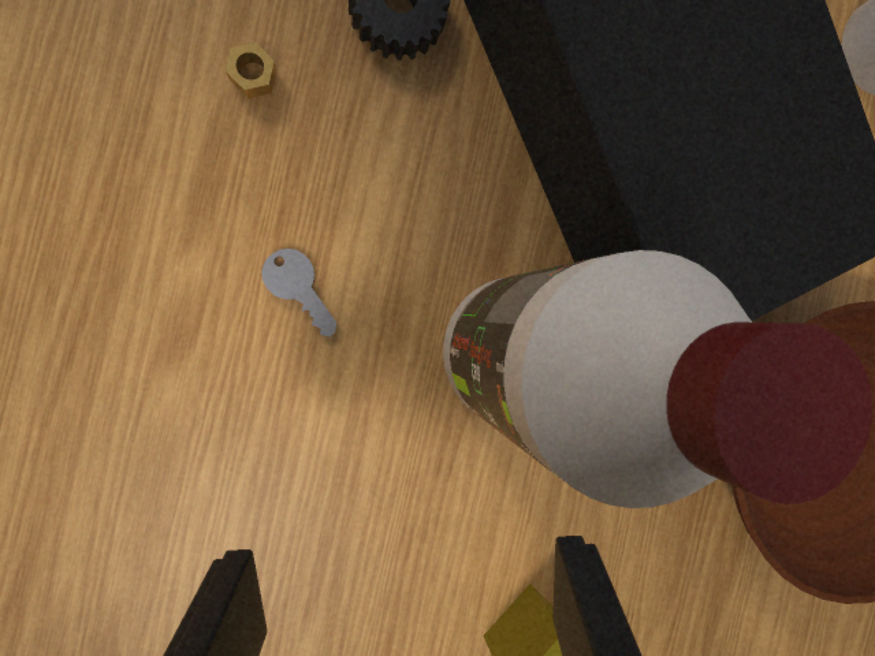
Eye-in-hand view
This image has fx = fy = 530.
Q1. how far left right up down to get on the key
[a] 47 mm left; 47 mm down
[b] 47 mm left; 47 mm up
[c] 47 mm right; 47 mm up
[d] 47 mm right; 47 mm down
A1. [b]

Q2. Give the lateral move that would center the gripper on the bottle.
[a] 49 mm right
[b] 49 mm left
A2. [a]

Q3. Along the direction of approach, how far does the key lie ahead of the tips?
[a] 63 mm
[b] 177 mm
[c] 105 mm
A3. [c]

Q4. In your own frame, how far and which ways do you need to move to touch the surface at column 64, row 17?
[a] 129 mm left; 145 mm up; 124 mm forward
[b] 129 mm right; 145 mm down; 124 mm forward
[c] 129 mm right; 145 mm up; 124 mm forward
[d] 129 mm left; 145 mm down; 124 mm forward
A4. [a]

